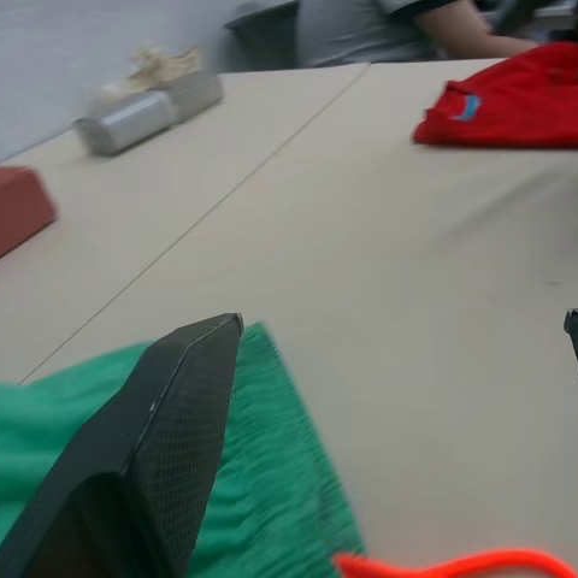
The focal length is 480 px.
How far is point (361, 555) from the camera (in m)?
0.162
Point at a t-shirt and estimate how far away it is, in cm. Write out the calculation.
Location: (340, 30)
Edges: (298, 33), (424, 33)
Apparent size = 424 - 298 = 126 px
Actual size ~ 26.8 cm
Depth = focal length * actual size / apparent size = 480 * 26.8 / 126 = 102.1 cm
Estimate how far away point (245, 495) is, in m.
0.177
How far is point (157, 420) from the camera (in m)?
0.061
